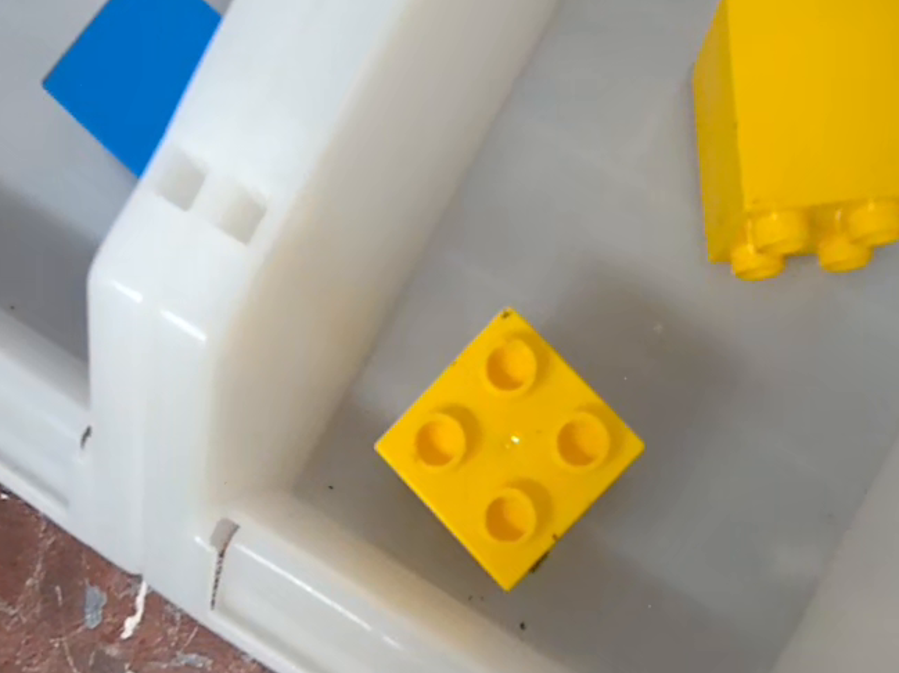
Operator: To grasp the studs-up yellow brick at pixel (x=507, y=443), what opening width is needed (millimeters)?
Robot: It measures about 32 millimetres.
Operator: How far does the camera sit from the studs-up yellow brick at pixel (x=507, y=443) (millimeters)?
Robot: Its depth is about 152 millimetres.
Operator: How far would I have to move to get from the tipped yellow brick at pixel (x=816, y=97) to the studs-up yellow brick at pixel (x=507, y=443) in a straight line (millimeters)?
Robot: It comes to 77 millimetres.
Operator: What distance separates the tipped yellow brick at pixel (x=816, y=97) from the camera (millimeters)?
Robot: Close to 159 millimetres.
